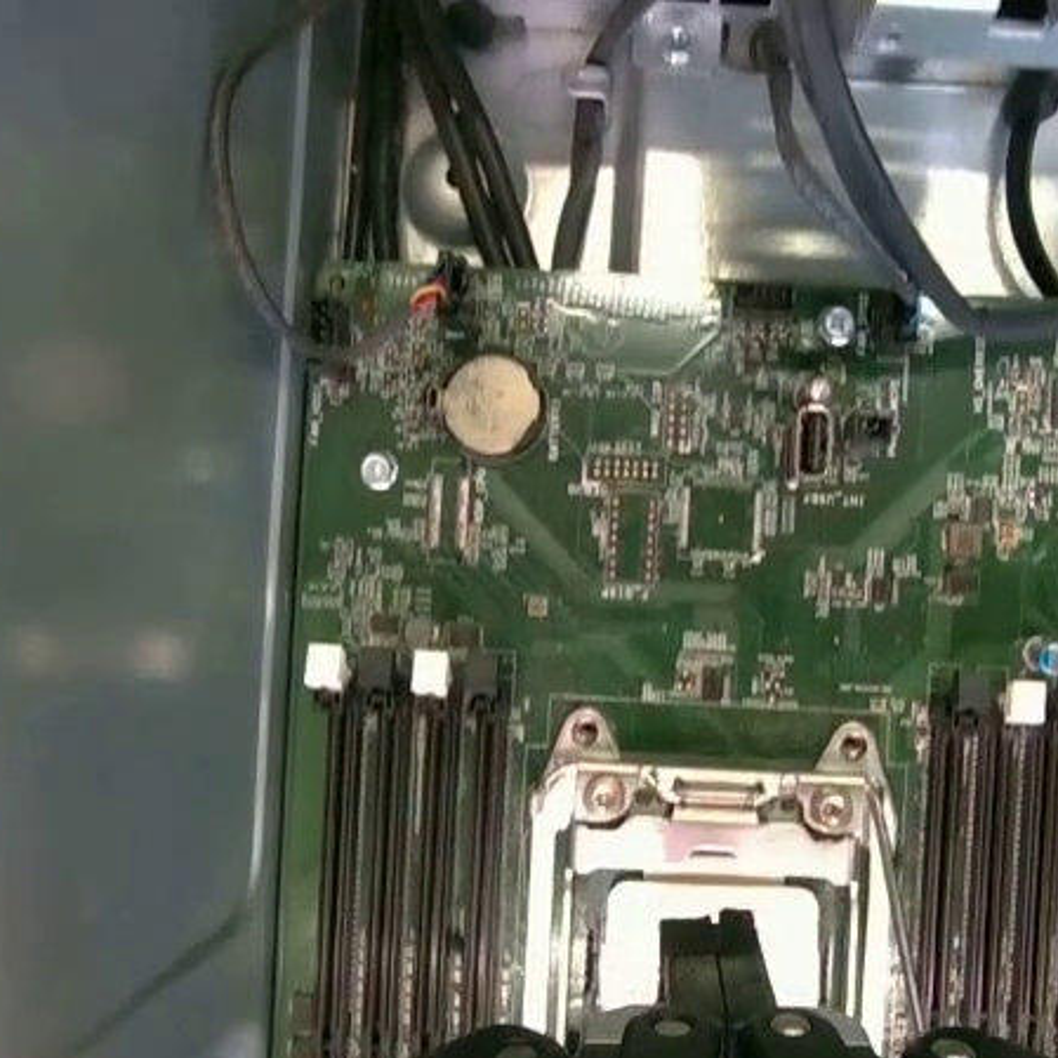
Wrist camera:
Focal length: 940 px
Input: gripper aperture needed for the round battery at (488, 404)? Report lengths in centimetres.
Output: 2.0 centimetres
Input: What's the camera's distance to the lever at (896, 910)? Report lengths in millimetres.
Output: 193 millimetres
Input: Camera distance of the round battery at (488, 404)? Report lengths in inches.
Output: 7.5 inches
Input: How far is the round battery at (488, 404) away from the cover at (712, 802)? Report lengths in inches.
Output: 3.6 inches
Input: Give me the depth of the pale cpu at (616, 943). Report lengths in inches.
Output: 7.4 inches
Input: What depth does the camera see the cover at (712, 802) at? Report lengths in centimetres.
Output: 19.0 centimetres
